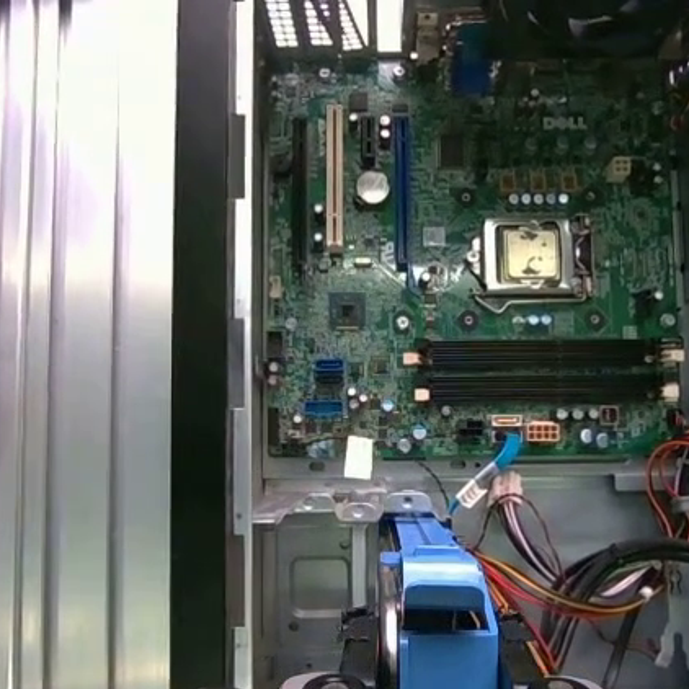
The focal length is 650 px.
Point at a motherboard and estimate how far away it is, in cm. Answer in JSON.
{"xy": [472, 273], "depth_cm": 39.1}
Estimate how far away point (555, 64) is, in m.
0.397
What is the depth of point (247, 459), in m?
0.232
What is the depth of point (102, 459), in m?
0.401
